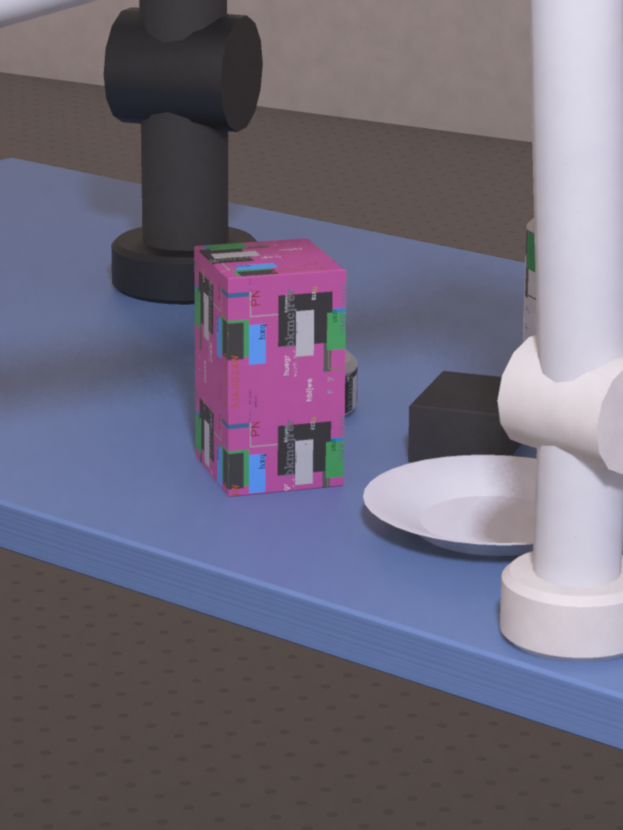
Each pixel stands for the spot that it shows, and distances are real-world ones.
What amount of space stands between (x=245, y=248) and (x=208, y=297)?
0.128 feet

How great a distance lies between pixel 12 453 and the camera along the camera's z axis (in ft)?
5.333

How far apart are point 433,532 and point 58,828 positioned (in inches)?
46.24

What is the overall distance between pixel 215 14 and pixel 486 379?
0.400m

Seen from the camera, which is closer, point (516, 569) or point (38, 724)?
point (516, 569)

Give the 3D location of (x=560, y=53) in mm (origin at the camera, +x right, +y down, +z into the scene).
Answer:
(115, -166, 1242)

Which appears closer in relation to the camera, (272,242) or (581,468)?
(581,468)

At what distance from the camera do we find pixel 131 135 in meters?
5.477

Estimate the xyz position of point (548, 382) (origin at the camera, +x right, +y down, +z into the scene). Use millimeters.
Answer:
(115, -16, 1308)

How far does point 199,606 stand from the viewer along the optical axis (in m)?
1.465

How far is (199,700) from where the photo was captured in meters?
2.858

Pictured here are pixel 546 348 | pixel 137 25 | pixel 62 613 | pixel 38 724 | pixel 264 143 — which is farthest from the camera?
pixel 264 143

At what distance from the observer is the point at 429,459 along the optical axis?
1610 mm

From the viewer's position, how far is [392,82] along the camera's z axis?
5.579 metres

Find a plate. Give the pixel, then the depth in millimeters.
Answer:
(461, 502), 1538 millimeters

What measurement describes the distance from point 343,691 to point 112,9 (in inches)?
128.60

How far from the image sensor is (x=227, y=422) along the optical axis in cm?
154.2

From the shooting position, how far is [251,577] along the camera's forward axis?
1.438 meters
